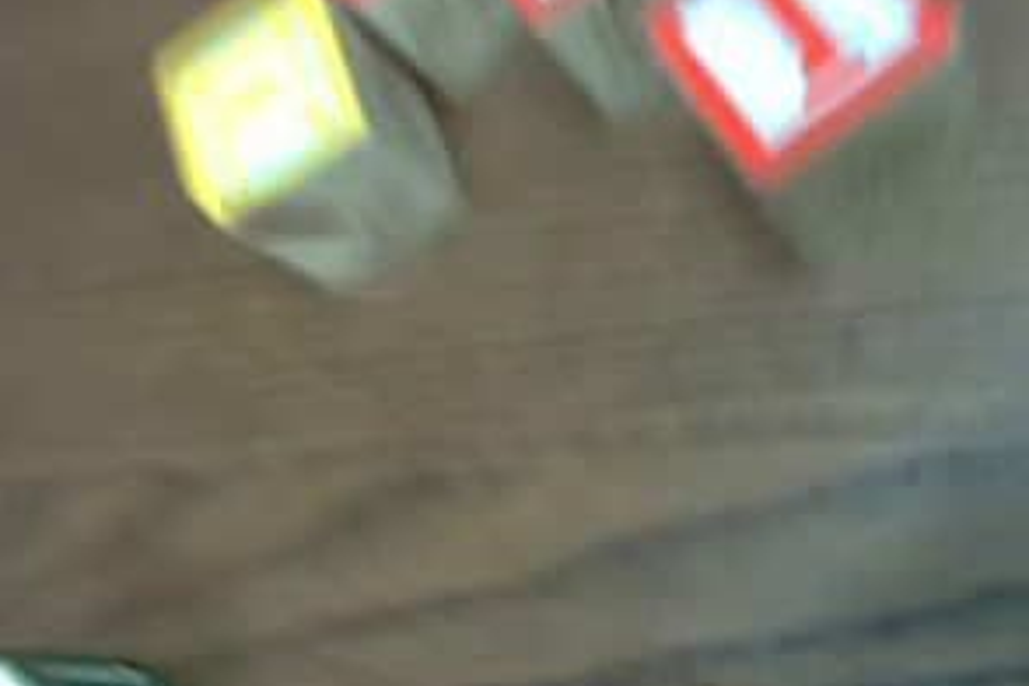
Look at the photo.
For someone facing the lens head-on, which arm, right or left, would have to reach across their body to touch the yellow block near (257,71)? left
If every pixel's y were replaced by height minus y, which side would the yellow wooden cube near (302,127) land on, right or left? left
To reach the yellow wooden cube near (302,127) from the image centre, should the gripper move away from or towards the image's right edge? away from
